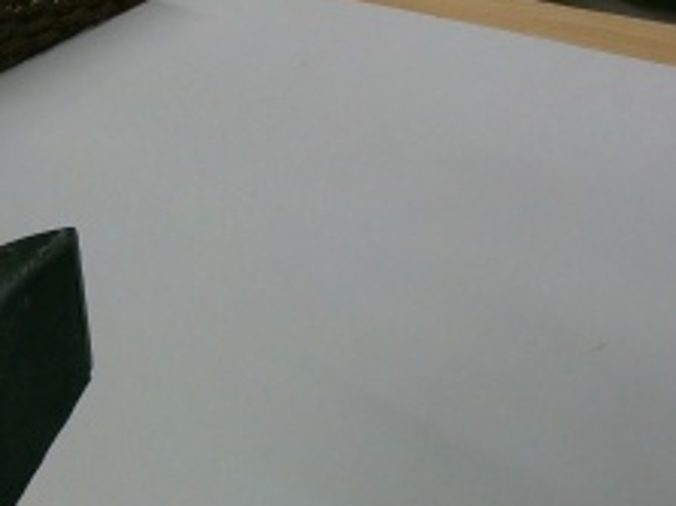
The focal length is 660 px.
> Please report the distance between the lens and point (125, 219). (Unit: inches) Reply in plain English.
Around 12.9 inches.
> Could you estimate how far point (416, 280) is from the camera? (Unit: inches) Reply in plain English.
Maybe 11.1 inches.
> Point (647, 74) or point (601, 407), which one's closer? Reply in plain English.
Point (601, 407) is in front.
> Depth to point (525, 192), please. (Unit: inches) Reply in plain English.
It's roughly 12.4 inches from the lens.
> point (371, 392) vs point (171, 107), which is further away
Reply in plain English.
Point (171, 107), by depth.
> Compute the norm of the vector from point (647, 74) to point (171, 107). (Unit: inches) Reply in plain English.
~11.2 inches
